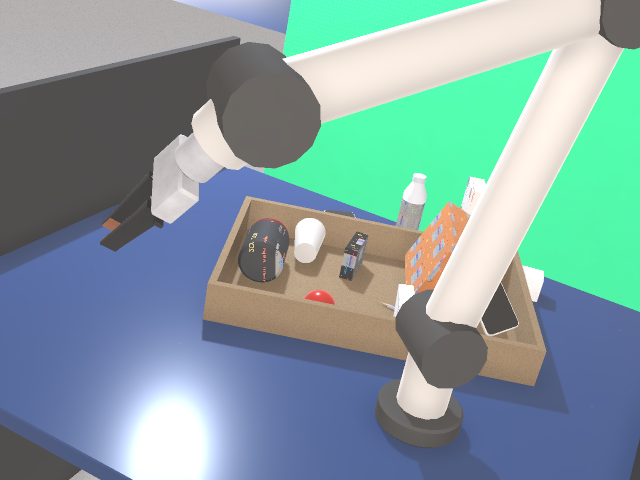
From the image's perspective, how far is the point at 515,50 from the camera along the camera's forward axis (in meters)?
0.989

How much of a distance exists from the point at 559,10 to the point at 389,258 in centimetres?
90.2

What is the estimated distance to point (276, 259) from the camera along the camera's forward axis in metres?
1.605

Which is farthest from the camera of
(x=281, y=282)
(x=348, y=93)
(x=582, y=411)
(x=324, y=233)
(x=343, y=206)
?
(x=343, y=206)

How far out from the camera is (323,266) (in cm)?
174.3

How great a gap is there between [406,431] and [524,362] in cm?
31.1

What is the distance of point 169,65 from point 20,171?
45.3 cm

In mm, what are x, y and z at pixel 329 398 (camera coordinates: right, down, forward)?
(15, 255, 1348)

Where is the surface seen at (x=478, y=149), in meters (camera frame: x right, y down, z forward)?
(0.411, -0.235, 2.173)

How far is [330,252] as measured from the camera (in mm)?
1807

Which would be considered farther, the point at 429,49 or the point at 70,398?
the point at 70,398

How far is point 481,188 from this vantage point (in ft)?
5.914

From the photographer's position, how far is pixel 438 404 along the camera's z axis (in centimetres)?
127.9

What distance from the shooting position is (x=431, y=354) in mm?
1204

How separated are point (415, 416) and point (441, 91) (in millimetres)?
1109

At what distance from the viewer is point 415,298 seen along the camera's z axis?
1280 millimetres

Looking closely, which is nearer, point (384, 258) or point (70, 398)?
point (70, 398)
